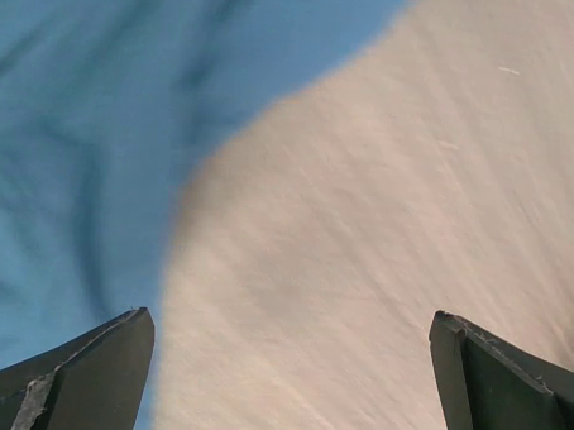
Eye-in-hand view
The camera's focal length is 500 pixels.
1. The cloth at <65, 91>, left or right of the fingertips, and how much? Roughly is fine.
Left: 9 centimetres
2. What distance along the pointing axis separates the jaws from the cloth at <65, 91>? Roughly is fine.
10 centimetres
